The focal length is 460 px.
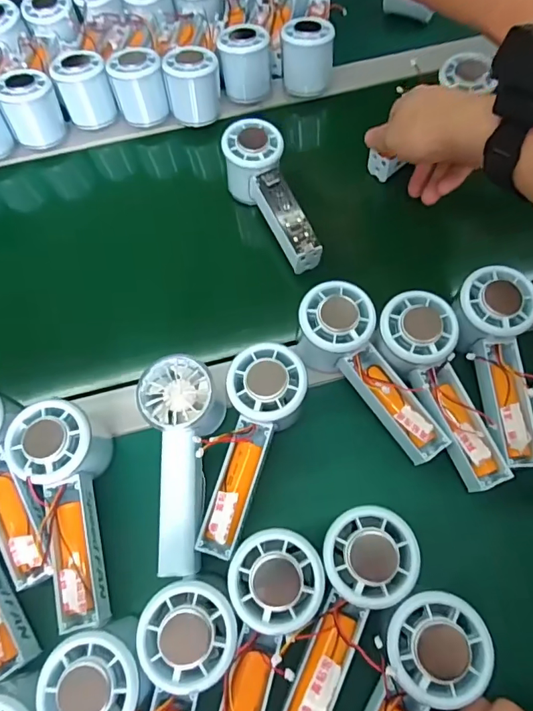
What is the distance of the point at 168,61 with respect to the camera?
0.491 meters

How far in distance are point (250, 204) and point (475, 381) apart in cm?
27.7

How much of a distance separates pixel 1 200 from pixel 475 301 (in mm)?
558

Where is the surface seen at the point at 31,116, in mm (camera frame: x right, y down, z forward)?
(-252, -255, 510)

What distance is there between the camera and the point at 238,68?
518mm

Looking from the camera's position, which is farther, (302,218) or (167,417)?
(302,218)

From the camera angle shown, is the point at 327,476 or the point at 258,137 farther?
the point at 258,137

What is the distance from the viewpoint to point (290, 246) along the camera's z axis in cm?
42.3

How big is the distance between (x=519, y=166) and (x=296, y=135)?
35.7 centimetres

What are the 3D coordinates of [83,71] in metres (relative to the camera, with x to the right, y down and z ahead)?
(-0.194, -0.300, 0.505)

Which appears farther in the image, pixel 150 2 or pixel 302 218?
pixel 150 2

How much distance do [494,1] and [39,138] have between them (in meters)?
0.464

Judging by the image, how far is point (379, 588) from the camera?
271mm

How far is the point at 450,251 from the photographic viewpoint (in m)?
0.520

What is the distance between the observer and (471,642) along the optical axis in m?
0.252

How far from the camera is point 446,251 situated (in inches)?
20.62

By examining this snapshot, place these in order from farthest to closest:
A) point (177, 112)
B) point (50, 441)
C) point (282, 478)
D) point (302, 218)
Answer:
1. point (177, 112)
2. point (302, 218)
3. point (282, 478)
4. point (50, 441)

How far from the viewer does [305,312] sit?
0.347m

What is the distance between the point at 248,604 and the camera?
0.268 metres

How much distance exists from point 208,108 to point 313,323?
31.9 cm

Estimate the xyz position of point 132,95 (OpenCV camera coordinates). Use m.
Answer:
(-0.146, -0.284, 0.520)

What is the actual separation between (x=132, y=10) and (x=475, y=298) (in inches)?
21.15

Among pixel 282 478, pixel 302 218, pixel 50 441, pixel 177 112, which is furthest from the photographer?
pixel 177 112
